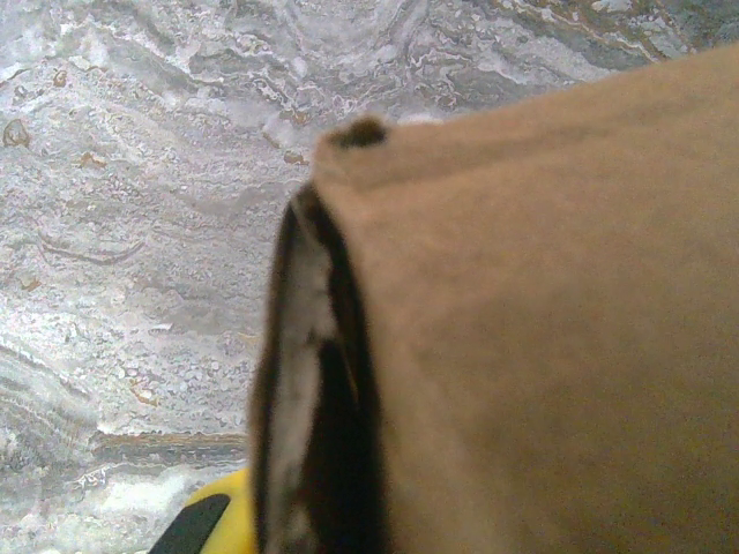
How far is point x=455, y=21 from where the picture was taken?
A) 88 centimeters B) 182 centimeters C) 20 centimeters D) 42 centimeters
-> C
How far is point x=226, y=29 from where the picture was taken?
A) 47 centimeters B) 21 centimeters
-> B
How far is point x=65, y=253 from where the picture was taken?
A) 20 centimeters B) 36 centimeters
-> A
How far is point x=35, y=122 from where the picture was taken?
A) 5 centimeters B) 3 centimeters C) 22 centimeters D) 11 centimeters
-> C
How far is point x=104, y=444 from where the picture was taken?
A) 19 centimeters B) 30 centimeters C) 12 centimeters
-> A
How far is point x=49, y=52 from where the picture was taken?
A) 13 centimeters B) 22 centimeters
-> B
